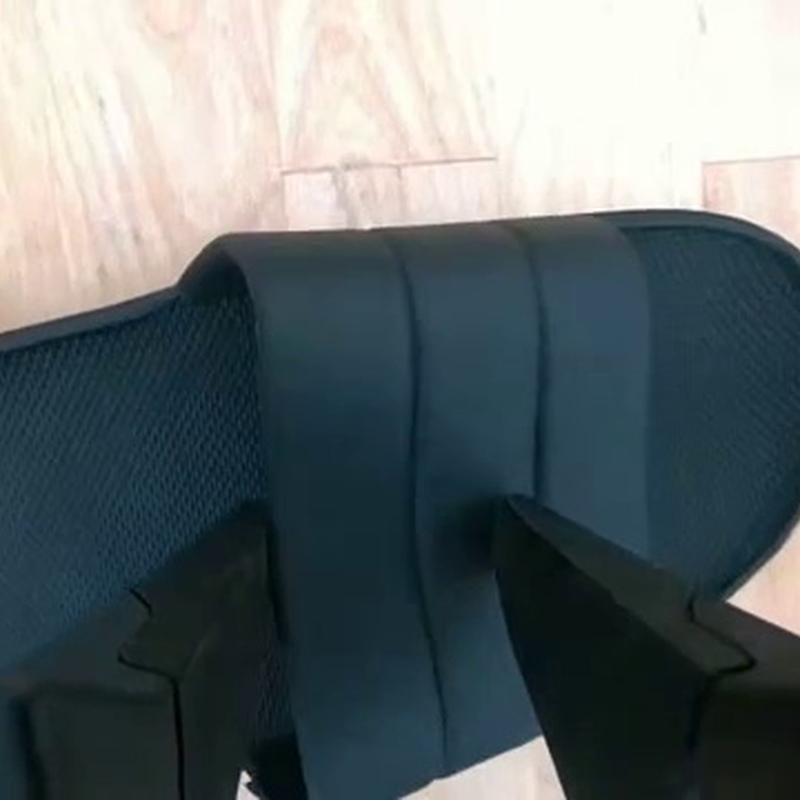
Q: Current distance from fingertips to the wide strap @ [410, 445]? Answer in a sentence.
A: I estimate 0.014 metres.
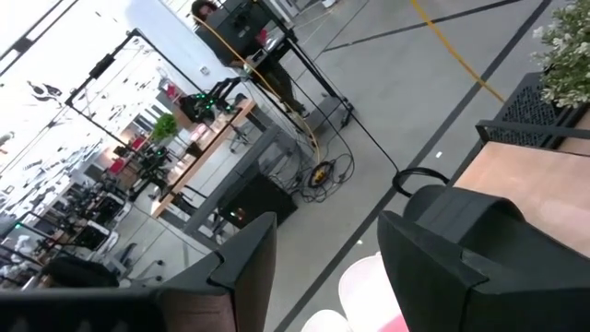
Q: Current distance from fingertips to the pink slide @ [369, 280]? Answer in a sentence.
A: I estimate 0.278 metres.
